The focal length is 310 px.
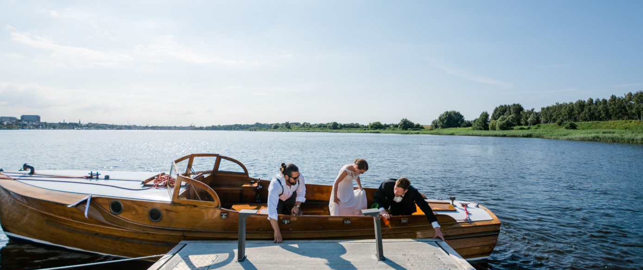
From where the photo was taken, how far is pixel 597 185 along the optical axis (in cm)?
1623

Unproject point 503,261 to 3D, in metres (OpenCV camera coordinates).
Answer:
(4.20, 2.94, 7.19)

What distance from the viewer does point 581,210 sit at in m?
11.6

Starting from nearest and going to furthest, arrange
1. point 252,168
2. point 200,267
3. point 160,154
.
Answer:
point 200,267 → point 252,168 → point 160,154

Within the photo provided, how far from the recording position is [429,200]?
24.8ft

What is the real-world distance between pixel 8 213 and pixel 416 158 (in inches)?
1045

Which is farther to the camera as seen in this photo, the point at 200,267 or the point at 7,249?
the point at 7,249

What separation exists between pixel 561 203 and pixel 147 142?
6307 cm

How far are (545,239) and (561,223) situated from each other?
2.06 meters

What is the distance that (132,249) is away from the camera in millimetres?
5850

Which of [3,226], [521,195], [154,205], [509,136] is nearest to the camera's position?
[154,205]

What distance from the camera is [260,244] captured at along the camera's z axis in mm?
5256

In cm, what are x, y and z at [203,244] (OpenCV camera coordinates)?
(-204, 189, 531)

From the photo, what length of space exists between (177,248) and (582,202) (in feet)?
49.7

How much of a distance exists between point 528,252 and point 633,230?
463cm

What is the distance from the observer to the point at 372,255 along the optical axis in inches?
194

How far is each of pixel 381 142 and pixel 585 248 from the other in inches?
1836

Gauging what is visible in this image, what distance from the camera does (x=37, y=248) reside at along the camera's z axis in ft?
23.1

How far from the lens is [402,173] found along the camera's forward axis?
19.8 m

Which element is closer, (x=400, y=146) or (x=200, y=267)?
(x=200, y=267)

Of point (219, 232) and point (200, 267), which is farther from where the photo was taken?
point (219, 232)

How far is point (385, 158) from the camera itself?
92.4 ft

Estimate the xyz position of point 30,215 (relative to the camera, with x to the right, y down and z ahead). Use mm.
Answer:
(-5869, 1629, 6125)
